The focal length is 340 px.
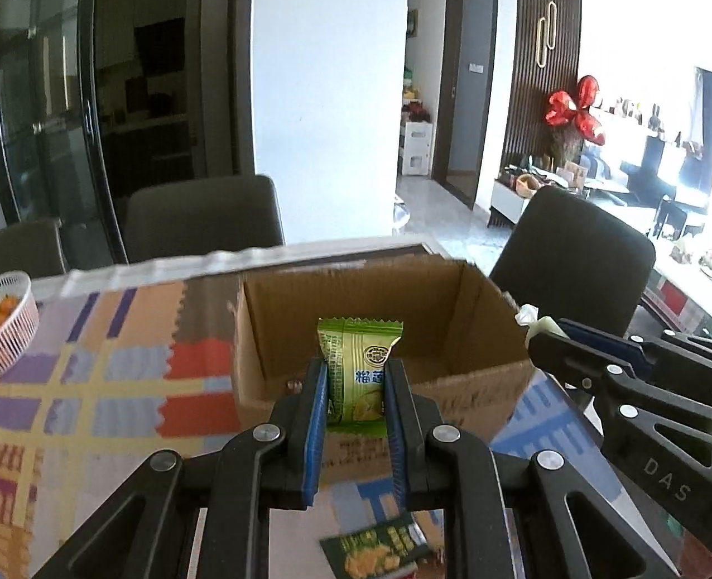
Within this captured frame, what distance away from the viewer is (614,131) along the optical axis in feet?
7.726

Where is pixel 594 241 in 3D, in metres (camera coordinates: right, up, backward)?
(0.531, 0.104, -0.625)

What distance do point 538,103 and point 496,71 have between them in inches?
15.82

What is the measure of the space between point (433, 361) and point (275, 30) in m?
1.231

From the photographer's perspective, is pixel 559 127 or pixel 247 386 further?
pixel 559 127

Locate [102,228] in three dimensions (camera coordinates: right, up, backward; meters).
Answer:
(-1.220, 0.286, -1.308)

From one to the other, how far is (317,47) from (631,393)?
53.56 inches

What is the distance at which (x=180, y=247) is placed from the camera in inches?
27.58

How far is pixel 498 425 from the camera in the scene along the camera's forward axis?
0.940 feet

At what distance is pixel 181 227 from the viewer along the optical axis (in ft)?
2.279

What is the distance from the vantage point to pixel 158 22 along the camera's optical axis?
2.065m

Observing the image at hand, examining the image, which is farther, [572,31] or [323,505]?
[572,31]

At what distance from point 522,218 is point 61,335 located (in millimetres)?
1018

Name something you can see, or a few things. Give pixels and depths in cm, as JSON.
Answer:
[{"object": "patterned tablecloth", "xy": [81, 405], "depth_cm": 32.1}, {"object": "green snack packet", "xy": [357, 372], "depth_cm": 11.7}, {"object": "open cardboard box", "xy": [477, 304], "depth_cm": 33.6}]

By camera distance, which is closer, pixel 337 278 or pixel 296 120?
pixel 337 278

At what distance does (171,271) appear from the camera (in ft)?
1.910

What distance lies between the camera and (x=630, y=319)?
0.541 m

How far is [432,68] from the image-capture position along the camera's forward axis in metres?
3.004
